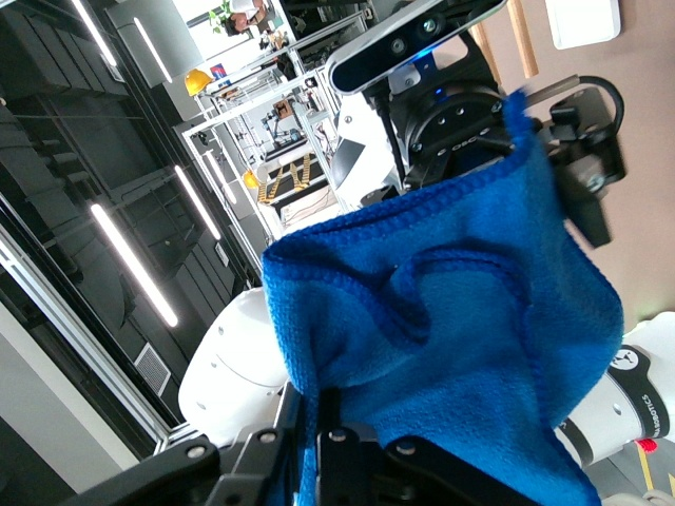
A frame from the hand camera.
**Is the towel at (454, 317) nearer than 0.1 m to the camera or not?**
Nope

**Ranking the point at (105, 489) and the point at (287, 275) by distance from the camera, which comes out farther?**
point at (287, 275)

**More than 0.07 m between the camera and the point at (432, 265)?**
Yep

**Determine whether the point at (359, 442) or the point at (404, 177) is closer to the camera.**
point at (359, 442)

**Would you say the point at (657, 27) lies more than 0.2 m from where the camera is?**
Yep

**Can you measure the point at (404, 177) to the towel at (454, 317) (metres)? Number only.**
0.122

